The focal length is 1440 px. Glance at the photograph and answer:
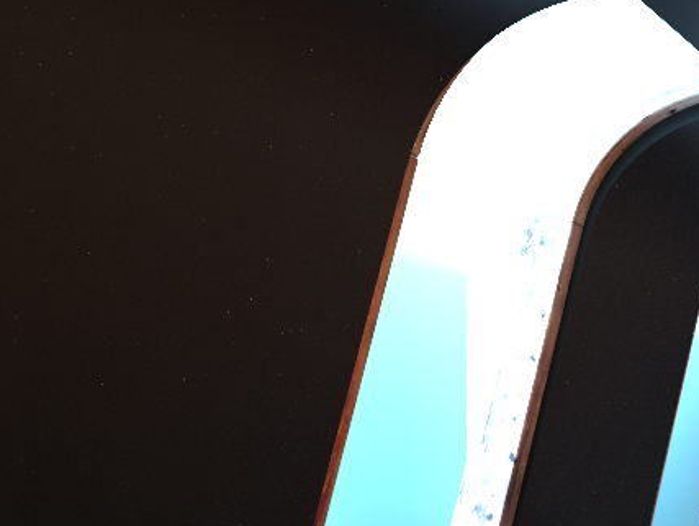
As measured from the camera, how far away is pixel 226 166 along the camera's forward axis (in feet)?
10.9

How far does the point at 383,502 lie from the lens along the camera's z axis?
6.48 metres

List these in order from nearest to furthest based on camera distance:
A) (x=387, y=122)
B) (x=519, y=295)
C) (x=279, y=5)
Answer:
1. (x=279, y=5)
2. (x=387, y=122)
3. (x=519, y=295)

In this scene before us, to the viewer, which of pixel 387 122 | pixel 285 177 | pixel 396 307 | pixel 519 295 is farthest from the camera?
pixel 396 307

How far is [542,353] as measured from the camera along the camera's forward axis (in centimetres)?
530

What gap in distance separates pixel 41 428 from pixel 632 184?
3.06 meters

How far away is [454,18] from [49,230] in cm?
139

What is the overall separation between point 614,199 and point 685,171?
17.5 inches

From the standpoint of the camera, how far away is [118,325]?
3.14 metres

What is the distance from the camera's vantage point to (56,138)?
282 cm

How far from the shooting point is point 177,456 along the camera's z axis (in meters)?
3.45

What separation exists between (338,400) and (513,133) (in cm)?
420

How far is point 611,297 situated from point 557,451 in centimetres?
63

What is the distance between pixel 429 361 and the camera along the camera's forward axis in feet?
22.7

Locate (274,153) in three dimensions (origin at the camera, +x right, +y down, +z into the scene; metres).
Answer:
(-0.18, -0.27, 3.49)

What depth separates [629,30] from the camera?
6.03 m

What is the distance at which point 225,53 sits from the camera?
10.5ft

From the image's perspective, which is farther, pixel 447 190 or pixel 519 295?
pixel 447 190

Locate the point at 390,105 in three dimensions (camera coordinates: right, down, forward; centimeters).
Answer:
(11, -42, 388)

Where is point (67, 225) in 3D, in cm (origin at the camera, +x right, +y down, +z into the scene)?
(-57, -8, 292)

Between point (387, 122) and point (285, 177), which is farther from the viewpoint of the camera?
point (387, 122)

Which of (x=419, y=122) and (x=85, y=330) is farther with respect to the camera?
(x=419, y=122)

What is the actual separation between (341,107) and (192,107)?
0.62 m
